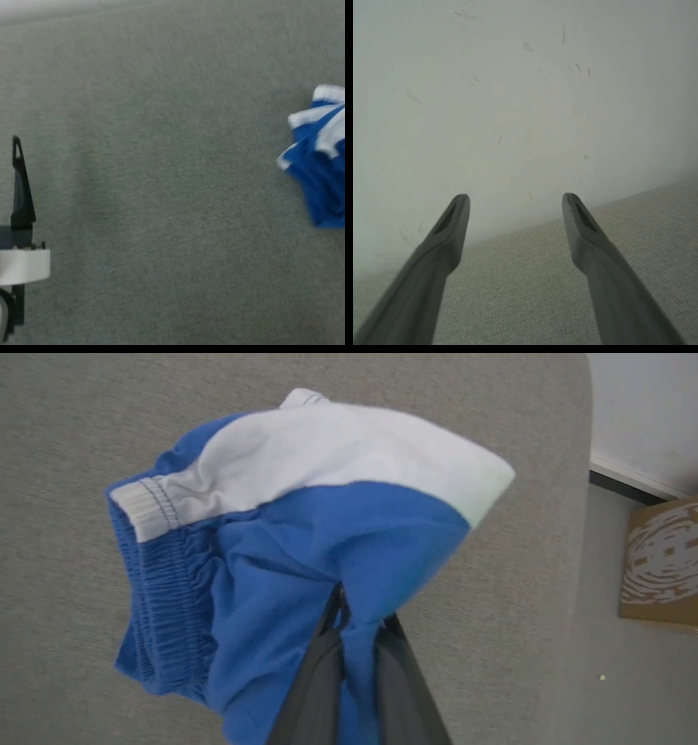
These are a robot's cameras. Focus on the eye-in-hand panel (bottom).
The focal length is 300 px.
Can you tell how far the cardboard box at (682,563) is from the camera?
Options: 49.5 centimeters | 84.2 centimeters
49.5 centimeters
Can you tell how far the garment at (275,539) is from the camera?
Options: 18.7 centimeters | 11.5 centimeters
11.5 centimeters
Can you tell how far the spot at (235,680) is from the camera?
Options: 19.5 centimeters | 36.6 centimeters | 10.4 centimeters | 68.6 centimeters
10.4 centimeters
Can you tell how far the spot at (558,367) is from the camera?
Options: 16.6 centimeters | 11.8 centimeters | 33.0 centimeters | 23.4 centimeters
23.4 centimeters
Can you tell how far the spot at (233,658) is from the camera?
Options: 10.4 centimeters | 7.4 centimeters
10.4 centimeters
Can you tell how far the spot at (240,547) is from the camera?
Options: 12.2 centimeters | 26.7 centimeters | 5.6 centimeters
12.2 centimeters
